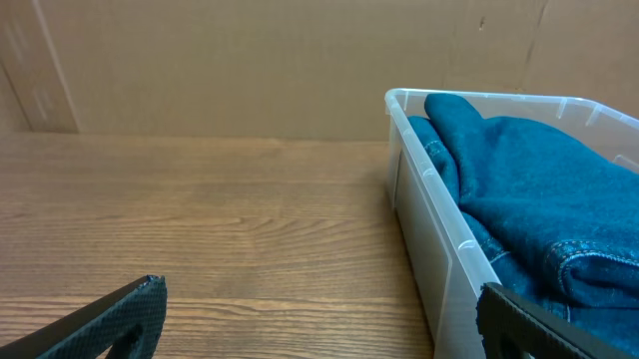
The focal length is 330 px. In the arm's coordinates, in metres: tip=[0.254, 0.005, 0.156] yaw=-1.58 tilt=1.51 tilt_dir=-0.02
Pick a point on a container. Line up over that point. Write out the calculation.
Container: at (429, 200)
Going straight down, the gripper lands: below the image
Offset right in the image ≈ 0.078 m
Offset up in the image ≈ 0.121 m
Image right, in the arm's axes = (cos(yaw), sin(yaw)) = (cos(-1.58), sin(-1.58)) = (-0.009, -1.000)
Image up, in the arm's axes = (-sin(yaw), cos(yaw)) = (1.000, -0.009)
Move = offset right × image right + offset up × image up = 0.078 × (-0.009, -1.000) + 0.121 × (1.000, -0.009) = (0.120, -0.079) m
Goal = tip + move = (0.254, 0.005) + (0.120, -0.079) = (0.374, -0.074) m
Distance to move = √(0.120² + (-0.079)²) = 0.144 m
Lined up to begin with (within 0.02 m)? 0.144 ≥ 0.02, so no
